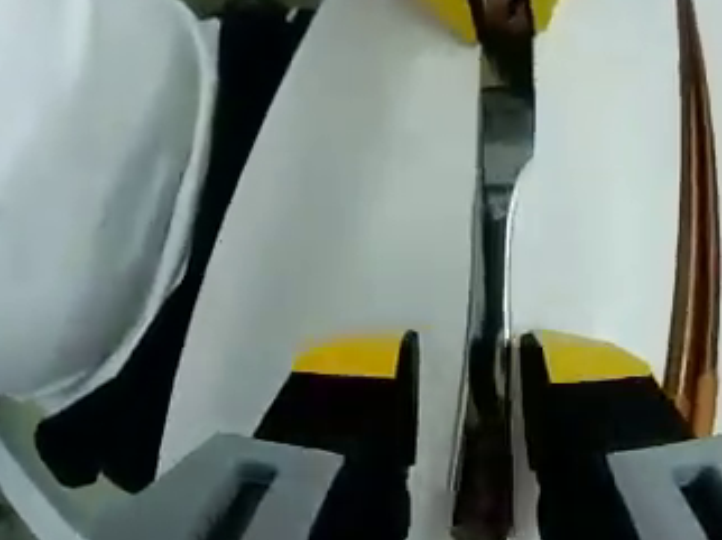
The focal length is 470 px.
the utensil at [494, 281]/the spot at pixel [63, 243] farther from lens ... The spot at pixel [63, 243]
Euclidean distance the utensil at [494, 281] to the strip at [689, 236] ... 6.6 centimeters
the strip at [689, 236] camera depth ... 12.6 centimeters
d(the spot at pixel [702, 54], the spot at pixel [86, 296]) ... 32.5 centimeters
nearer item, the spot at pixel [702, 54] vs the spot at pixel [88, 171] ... The spot at pixel [702, 54]
